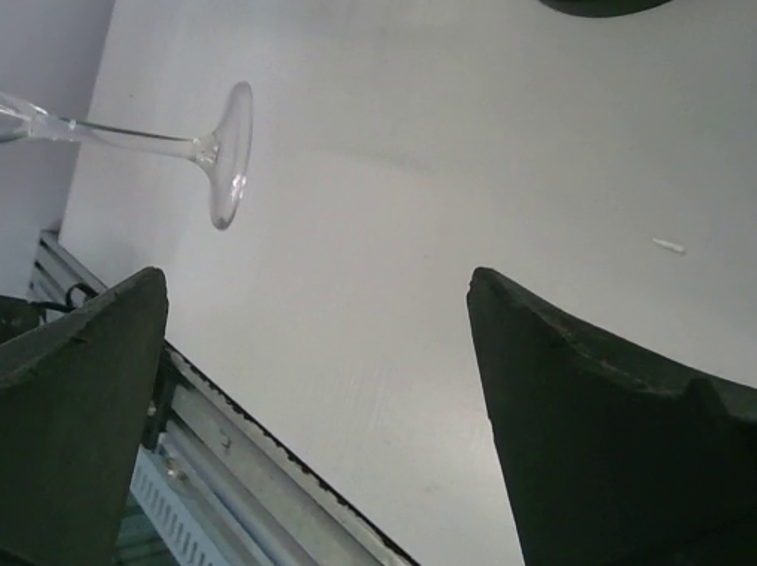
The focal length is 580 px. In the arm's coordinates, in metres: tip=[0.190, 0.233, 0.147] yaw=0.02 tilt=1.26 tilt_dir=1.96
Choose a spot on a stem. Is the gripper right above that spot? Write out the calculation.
Stem: at (46, 127)
Going straight down, the gripper lands at: (569, 298)
Error right in the picture ≈ -0.131 m
Error up in the picture ≈ 0.068 m
Picture right, in the arm's axes = (cos(yaw), sin(yaw)) = (cos(0.02), sin(0.02)) = (1.000, 0.020)
Picture up, in the arm's axes = (-sin(yaw), cos(yaw)) = (-0.020, 1.000)
Move = error right × picture right + error up × picture up = -0.131 × (1.000, 0.020) + 0.068 × (-0.020, 1.000) = (-0.132, 0.065) m
Target = tip + move = (0.190, 0.233) + (-0.132, 0.065) = (0.058, 0.298) m
Distance to move = √((-0.132)² + 0.065²) = 0.147 m
Lined up (within 0.02 m)? 0.147 ≥ 0.02, so no
